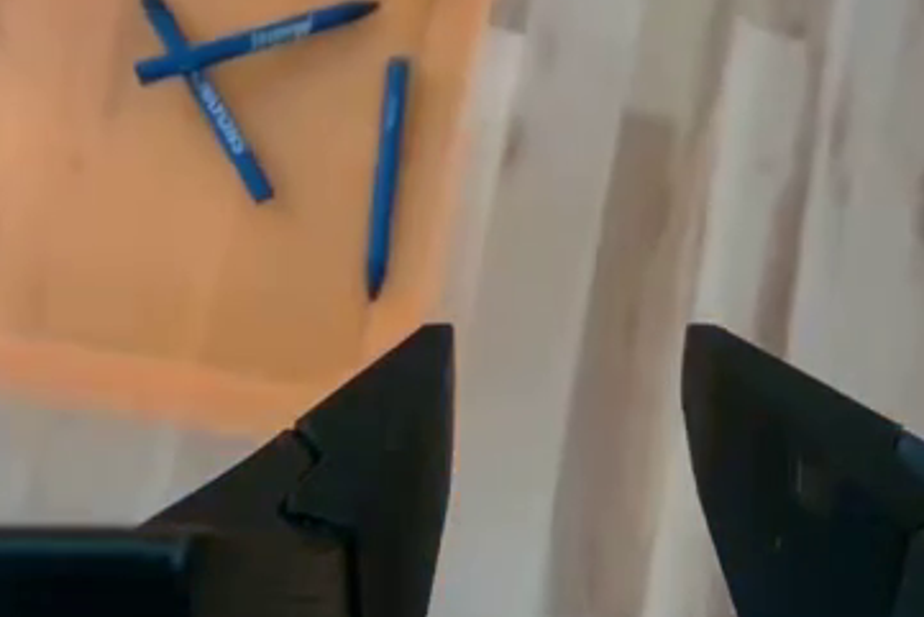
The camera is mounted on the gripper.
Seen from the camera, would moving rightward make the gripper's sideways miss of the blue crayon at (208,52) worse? yes
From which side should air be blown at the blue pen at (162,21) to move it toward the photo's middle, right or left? left
